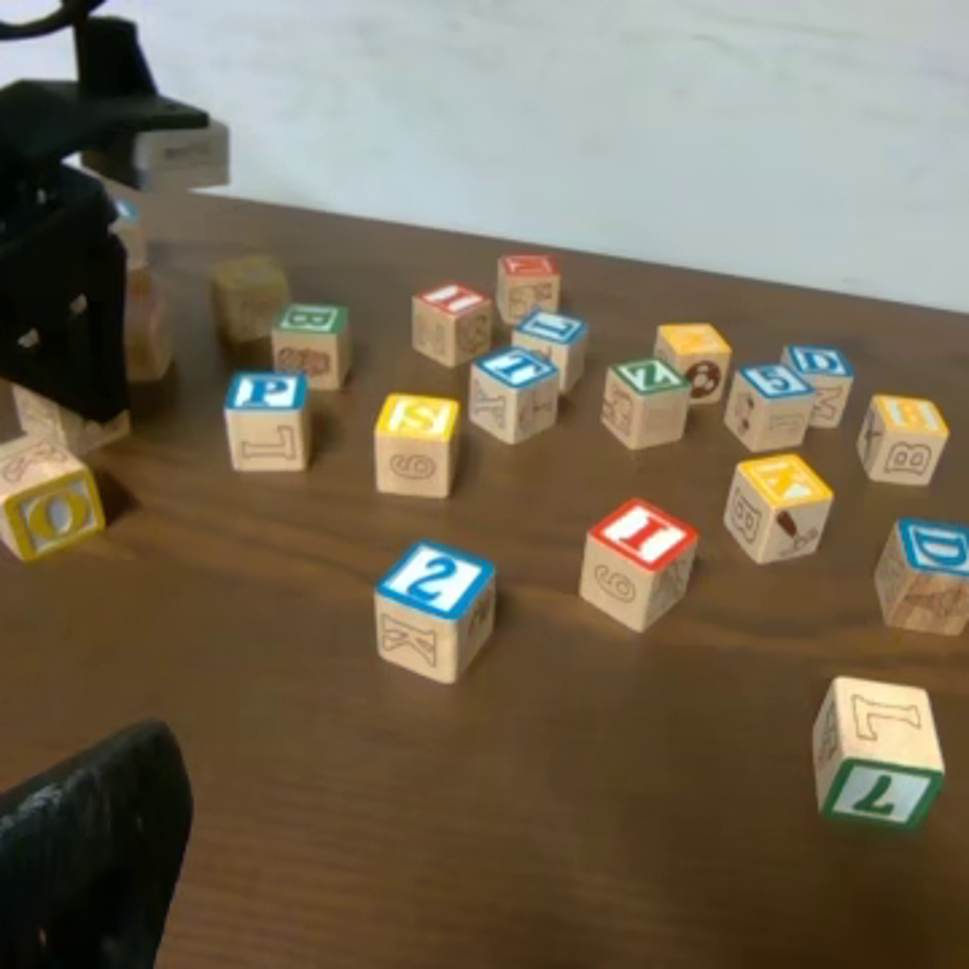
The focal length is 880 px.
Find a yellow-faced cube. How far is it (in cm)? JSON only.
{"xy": [30, 483], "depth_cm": 29.5}
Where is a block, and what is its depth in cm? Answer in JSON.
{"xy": [440, 588], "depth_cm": 27.9}
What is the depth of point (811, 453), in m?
0.429
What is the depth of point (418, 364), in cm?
45.1
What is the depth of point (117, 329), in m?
0.331
